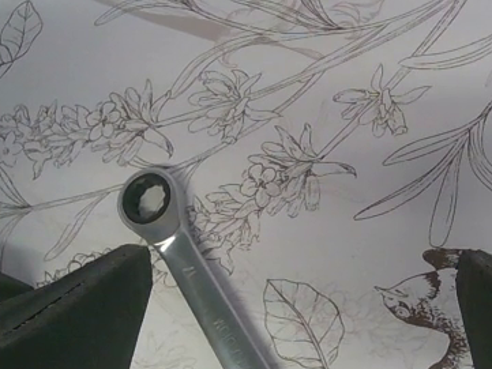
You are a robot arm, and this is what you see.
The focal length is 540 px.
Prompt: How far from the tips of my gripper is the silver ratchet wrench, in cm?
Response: 14.6

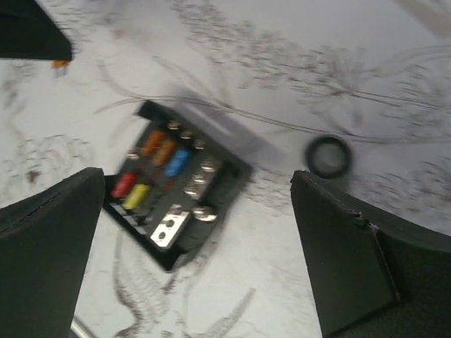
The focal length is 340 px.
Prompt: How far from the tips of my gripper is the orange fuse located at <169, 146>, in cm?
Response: 8.3

